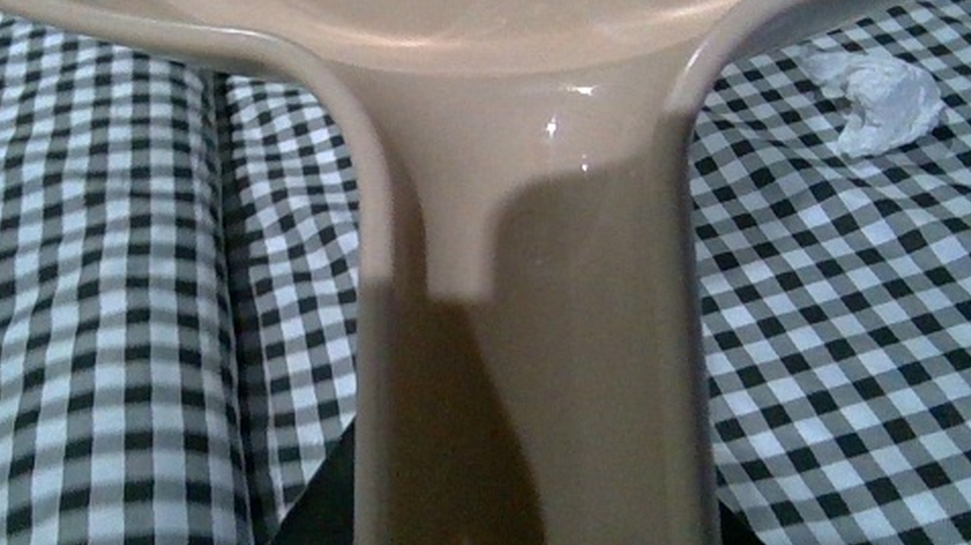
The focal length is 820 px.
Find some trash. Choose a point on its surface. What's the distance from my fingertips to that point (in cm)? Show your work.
Where the fingertips would meet: at (488, 407), depth ~ 10.2 cm
Trash: at (894, 94), depth ~ 41.7 cm
Ahead = object depth - fingertip depth = 41.7 - 10.2 = 31.5 cm
Right of the fingertips ~ 23.8 cm
Down from the fingertips ~ -9.5 cm
Distance = sqrt(ahead**2 + right**2 + down**2) = sqrt(31.5**2 + 23.8**2 + (-9.5)**2) = 40.6 cm
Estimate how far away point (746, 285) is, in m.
0.39
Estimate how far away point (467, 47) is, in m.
0.14
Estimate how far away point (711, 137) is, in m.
0.44
